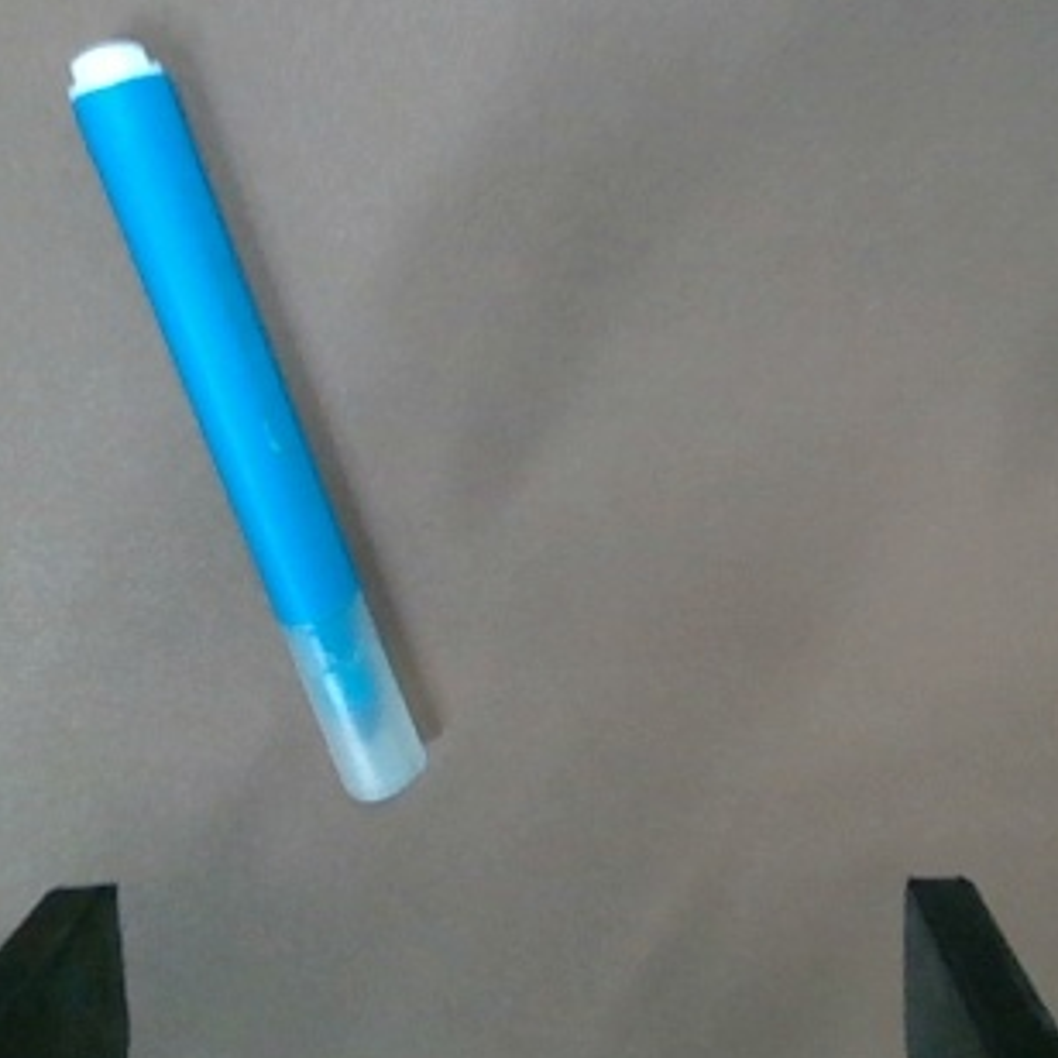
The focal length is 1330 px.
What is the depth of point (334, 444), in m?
0.228
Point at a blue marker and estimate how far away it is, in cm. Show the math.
Location: (242, 417)
Edge pixels: (104, 47), (394, 793)
Size in pixels = √((394 − 104)² + (793 − 47)²) = 800 px
True size ≈ 13.0 cm
Distance from the camera = focal length × true size ÷ size in pixels = 1330 × 13.0 ÷ 800 = 21.6 cm
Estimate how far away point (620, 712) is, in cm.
24.3
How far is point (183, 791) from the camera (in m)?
0.239
